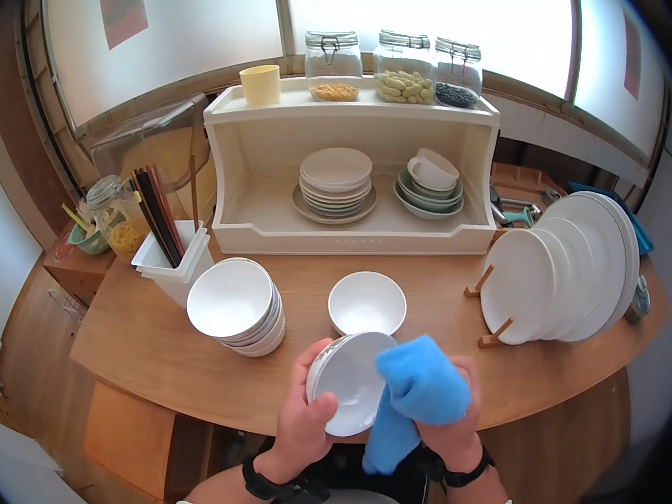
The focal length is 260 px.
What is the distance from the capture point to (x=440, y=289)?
0.45 meters

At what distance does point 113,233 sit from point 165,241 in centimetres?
25.4

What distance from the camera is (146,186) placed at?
0.32m

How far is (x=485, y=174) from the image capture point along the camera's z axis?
463 millimetres

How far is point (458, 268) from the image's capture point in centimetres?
48.0

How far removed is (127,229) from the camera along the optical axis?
1.518 feet

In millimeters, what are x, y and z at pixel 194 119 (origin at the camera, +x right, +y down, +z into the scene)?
(-311, -299, 460)

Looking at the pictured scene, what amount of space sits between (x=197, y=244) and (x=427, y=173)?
1.449 ft

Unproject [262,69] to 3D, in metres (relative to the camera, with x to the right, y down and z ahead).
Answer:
(-0.125, -0.330, 0.369)

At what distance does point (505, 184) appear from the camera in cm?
63.1

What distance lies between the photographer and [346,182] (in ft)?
1.66

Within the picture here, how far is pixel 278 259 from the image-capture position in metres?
0.48

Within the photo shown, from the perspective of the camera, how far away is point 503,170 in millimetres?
638

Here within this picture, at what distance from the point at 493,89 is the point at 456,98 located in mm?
260

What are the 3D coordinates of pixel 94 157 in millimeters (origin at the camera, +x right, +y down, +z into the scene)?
(-576, -232, 387)
